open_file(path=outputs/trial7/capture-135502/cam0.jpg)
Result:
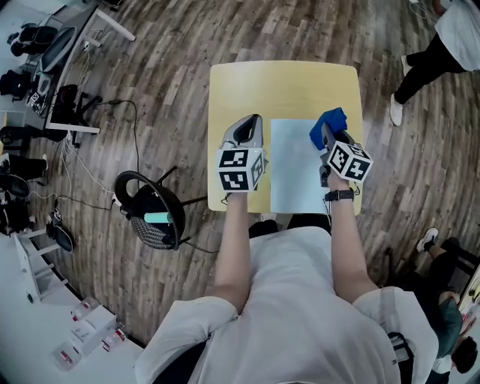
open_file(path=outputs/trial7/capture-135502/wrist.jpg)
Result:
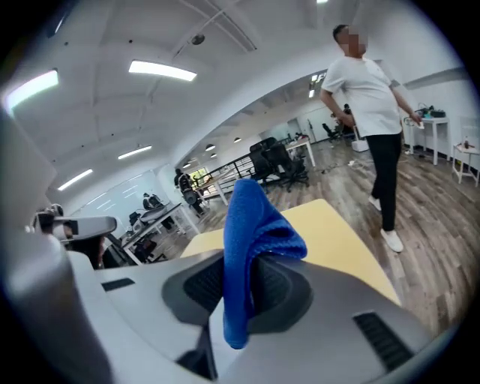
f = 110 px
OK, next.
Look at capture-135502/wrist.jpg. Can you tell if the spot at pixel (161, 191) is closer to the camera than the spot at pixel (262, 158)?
no
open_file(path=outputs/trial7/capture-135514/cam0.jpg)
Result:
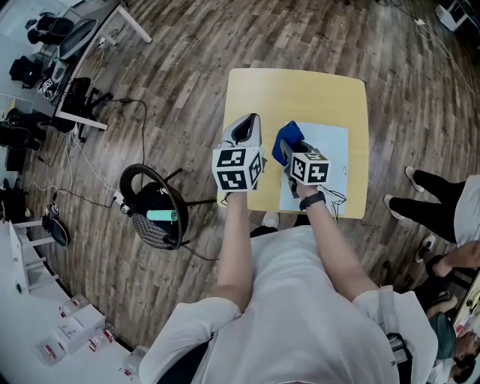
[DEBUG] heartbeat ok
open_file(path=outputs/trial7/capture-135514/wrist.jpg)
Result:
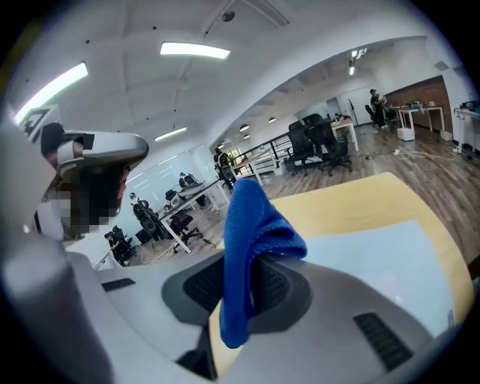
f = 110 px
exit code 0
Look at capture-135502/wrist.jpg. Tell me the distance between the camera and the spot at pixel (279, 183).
I'd say 8.9 ft.
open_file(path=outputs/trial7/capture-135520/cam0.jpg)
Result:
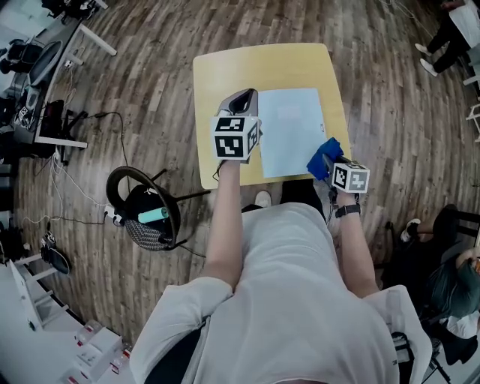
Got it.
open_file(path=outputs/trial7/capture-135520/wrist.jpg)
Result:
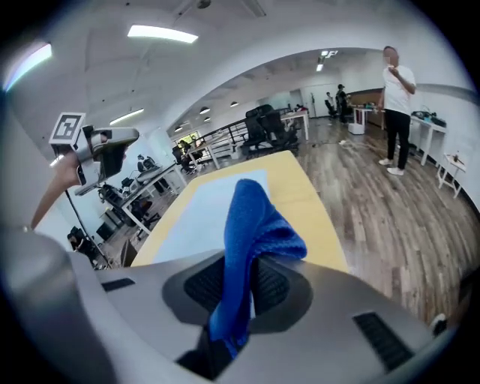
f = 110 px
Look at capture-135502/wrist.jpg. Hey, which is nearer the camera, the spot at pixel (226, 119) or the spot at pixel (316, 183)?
The spot at pixel (316, 183), it seems.
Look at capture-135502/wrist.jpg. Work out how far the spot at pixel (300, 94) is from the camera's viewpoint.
I'd estimate 10.2 ft.
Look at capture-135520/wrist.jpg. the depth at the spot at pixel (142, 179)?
The spot at pixel (142, 179) sits about 5.0 ft away.
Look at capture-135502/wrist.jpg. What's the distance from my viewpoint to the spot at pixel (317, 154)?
Depth: 11.9 ft.
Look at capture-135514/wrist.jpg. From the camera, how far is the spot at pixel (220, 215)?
8.5 ft.
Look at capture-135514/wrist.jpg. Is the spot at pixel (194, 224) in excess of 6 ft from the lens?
yes
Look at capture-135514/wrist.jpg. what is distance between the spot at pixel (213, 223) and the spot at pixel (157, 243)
I get 6.6 ft.
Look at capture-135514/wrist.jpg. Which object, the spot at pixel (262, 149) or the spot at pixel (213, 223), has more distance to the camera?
I'd go with the spot at pixel (262, 149).
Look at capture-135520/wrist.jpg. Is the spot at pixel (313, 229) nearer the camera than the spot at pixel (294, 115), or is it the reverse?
The closer one is the spot at pixel (313, 229).
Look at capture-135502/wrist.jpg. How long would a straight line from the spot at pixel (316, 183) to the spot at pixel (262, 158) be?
I get 4.5 ft.
